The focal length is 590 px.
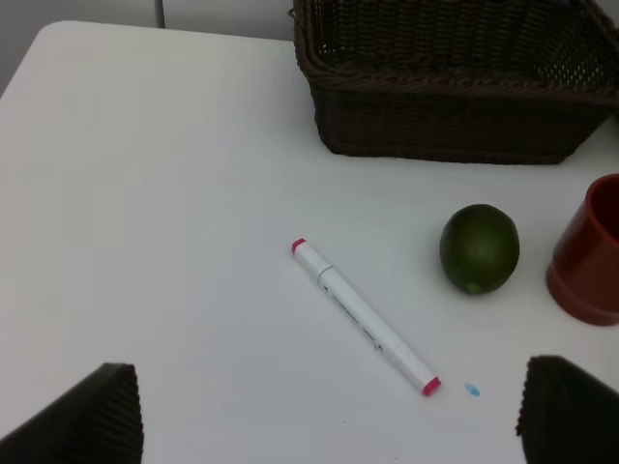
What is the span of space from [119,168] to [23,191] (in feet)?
0.26

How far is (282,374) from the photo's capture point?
1.375ft

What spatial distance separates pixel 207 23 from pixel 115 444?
25.61 inches

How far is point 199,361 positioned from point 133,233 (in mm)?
128

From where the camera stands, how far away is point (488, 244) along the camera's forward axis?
447 mm

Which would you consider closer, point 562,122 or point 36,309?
point 36,309

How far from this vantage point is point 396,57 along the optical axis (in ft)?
2.17

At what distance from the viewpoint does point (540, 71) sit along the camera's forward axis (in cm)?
65.6

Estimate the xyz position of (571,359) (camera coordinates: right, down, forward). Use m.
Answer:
(0.201, 0.100, 0.454)

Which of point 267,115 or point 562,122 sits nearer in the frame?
point 562,122

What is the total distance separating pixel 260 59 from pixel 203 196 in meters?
0.21

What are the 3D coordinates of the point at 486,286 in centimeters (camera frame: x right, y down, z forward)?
(13.7, 4.4, 45.3)

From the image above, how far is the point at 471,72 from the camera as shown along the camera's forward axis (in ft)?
2.22

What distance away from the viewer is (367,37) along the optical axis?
2.120ft

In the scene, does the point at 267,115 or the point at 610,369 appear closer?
the point at 610,369

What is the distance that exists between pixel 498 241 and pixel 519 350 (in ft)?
0.28

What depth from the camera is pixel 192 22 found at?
681 mm

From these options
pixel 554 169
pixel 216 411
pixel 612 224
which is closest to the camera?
pixel 216 411

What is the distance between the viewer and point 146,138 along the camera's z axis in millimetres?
551

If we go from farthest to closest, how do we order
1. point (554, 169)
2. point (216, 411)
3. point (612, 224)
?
point (554, 169), point (612, 224), point (216, 411)

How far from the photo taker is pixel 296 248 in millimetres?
480

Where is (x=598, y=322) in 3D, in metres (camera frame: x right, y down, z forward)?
(0.226, 0.073, 0.463)

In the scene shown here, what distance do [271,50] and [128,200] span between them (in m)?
0.26
